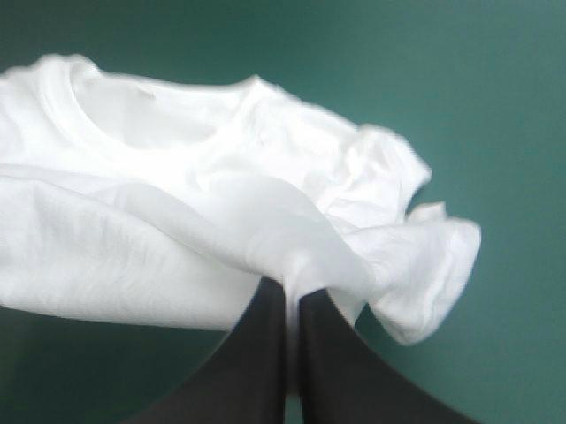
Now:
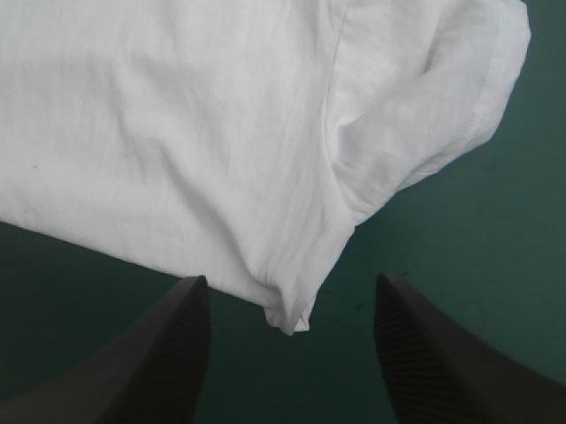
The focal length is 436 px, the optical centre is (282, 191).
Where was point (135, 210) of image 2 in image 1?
out of view
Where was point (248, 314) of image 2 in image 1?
out of view
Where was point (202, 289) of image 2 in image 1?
on the gripper
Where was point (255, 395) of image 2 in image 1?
out of view
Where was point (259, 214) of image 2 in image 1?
out of view
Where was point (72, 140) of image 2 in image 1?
out of view
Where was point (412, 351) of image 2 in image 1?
on the gripper
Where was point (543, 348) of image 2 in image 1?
out of view
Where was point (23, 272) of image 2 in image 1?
out of view
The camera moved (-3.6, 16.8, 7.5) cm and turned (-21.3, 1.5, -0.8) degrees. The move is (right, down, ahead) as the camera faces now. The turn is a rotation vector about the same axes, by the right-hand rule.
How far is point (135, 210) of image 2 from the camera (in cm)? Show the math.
Match in image 1: out of view, so can't triangulate
Depth by eye ≈ 27.0 cm
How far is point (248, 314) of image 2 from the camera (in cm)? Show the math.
Match in image 1: out of view, so can't triangulate
Depth by eye ≈ 27.3 cm
